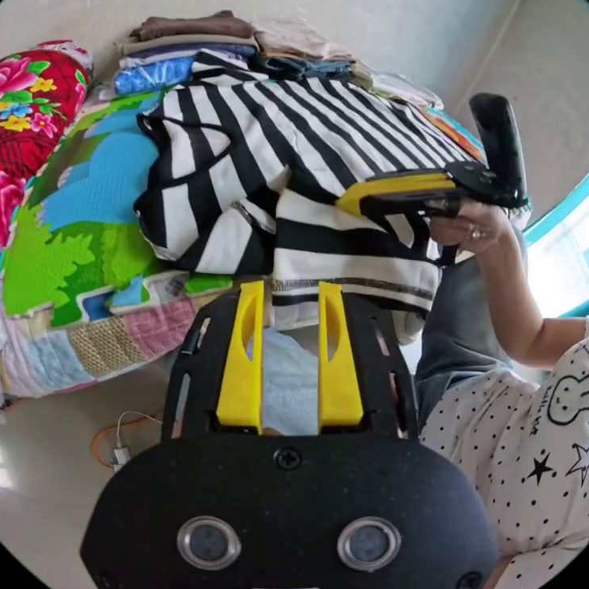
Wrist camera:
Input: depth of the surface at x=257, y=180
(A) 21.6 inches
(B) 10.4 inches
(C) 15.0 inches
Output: B
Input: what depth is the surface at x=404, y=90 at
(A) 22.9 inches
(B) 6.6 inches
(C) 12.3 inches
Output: A
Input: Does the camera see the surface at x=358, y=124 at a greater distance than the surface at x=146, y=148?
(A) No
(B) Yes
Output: B
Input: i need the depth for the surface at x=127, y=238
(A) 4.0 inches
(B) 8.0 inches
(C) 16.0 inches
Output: B
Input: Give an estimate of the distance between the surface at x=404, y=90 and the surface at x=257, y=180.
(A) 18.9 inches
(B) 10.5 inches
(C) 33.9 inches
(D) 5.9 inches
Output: C
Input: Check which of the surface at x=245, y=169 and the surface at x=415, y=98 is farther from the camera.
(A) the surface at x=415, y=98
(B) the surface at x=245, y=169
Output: A
